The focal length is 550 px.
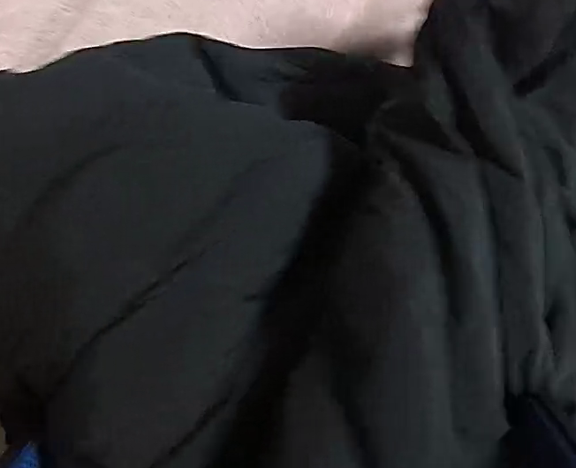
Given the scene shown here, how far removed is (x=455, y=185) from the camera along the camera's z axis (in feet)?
0.329

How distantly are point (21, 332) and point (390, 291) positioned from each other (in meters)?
0.069

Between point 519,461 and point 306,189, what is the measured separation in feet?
0.237

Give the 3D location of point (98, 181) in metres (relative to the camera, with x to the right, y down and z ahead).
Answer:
(-0.036, -0.010, 0.098)

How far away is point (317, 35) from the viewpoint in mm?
179

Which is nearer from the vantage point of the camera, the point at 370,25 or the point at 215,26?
the point at 215,26

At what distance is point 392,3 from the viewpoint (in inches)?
8.08

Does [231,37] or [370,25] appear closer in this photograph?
[231,37]

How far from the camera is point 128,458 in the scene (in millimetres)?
85

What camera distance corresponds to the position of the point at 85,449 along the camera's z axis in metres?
0.083

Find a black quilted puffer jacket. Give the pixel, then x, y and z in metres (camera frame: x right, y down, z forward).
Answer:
[300, 320], at (0.002, 0.016, 0.098)

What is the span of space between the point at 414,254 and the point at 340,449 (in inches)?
1.41

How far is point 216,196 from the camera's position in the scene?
0.104 metres

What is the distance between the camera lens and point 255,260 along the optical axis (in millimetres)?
102

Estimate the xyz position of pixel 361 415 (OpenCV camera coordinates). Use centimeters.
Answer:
(1.2, 2.9, 8.3)

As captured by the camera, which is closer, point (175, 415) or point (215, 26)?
point (175, 415)

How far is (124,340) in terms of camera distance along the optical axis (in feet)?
0.294

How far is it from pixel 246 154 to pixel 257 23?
0.077m
